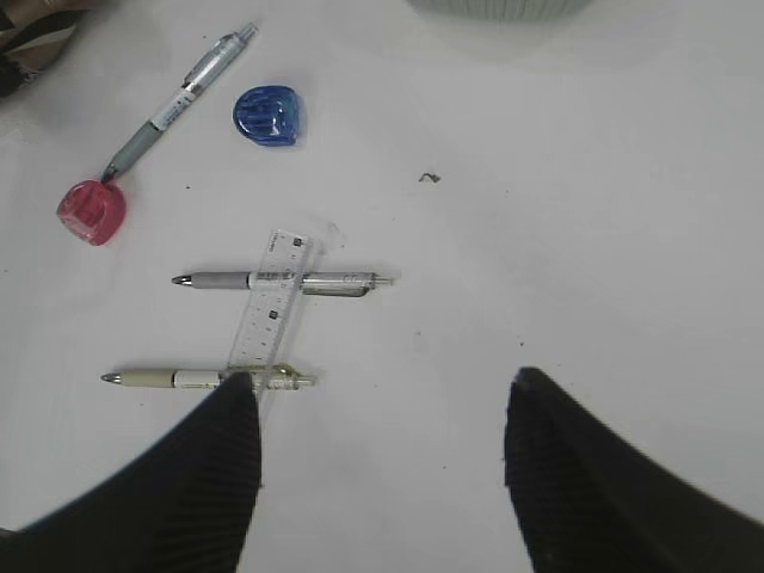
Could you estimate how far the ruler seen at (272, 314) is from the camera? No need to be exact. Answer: 38 centimeters
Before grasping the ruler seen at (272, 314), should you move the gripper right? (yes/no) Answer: no
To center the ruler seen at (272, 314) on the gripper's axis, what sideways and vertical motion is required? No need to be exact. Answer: 7 centimeters left / 12 centimeters down
